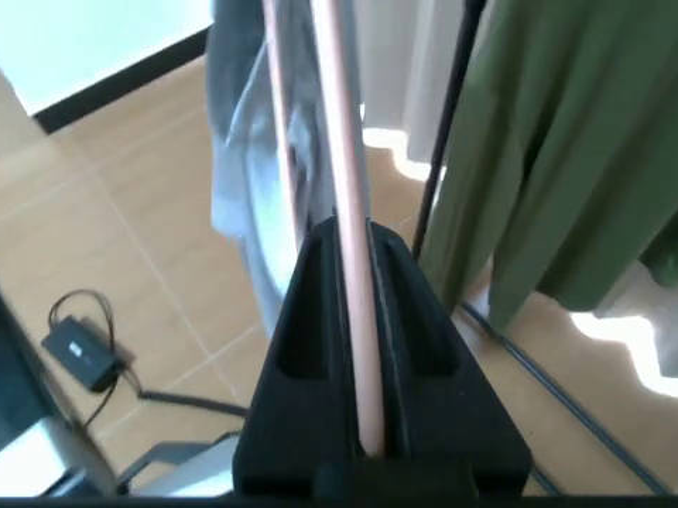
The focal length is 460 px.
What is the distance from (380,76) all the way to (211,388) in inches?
34.40

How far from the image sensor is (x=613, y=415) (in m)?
0.924

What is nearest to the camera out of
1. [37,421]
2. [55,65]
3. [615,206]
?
[37,421]

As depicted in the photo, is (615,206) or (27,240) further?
(27,240)

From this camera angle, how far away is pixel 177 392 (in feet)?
3.545

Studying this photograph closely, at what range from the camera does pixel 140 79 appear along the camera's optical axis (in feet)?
5.320

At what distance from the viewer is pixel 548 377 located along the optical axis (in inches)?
37.93

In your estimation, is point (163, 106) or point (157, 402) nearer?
point (157, 402)

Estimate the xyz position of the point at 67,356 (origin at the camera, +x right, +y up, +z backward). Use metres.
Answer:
(-0.665, -0.251, -1.083)

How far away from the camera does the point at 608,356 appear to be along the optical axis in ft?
3.168

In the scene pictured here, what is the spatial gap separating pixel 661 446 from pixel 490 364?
342 mm

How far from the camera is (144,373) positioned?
1.112 m

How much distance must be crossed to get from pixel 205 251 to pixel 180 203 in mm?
199

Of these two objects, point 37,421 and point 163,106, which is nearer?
point 37,421

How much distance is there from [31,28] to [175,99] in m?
0.482

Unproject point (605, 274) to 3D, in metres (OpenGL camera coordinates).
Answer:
(0.348, -0.027, -0.615)

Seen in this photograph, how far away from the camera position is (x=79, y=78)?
63.17 inches

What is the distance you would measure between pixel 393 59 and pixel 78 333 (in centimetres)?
102.7

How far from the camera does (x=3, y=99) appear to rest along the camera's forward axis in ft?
5.539

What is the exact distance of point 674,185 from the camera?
473 millimetres

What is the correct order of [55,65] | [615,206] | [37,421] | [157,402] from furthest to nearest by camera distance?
1. [55,65]
2. [157,402]
3. [615,206]
4. [37,421]

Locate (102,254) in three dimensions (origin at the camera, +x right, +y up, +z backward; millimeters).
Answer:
(-690, -2, -1299)

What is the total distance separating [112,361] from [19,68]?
43.36 inches
